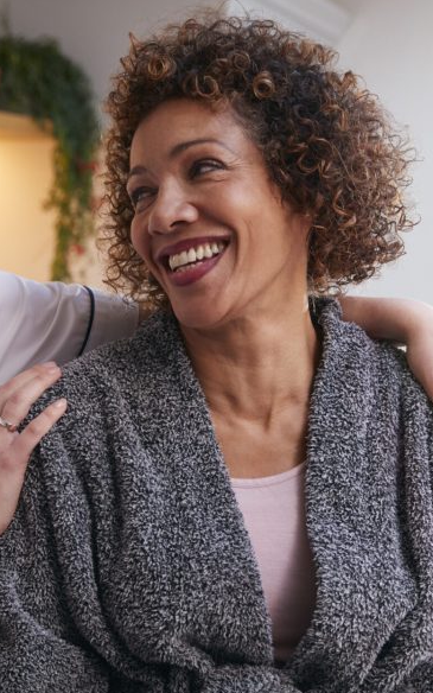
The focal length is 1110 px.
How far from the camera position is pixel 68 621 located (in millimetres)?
1254

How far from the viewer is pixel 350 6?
3.83 meters

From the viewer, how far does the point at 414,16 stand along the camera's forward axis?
12.3 feet

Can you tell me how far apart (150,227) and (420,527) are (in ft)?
1.54

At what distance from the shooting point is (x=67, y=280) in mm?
3631

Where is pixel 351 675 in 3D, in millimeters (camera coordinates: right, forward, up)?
(152, 1238, -369)

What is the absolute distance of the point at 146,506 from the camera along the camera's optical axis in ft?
4.07

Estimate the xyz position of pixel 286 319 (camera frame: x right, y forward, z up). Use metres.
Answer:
(0.09, 1.40, 0.03)

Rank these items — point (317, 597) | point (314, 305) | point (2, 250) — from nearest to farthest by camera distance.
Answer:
1. point (317, 597)
2. point (314, 305)
3. point (2, 250)

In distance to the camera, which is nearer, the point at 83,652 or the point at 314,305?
the point at 83,652

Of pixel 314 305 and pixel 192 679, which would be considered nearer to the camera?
pixel 192 679

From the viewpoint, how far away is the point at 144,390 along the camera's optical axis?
4.41ft

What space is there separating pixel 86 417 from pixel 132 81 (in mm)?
422

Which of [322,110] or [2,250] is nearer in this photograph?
[322,110]

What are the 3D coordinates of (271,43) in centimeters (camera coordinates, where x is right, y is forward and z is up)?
(7, 139, 38)

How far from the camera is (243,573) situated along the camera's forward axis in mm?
1239

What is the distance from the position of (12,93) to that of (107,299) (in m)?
2.08

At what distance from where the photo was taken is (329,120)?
1392mm

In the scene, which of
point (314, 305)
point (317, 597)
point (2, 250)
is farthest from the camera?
point (2, 250)

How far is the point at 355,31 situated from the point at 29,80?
1147mm

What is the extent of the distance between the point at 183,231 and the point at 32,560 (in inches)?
16.4

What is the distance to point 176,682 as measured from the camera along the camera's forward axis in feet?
4.06

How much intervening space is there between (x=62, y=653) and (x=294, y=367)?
453 millimetres
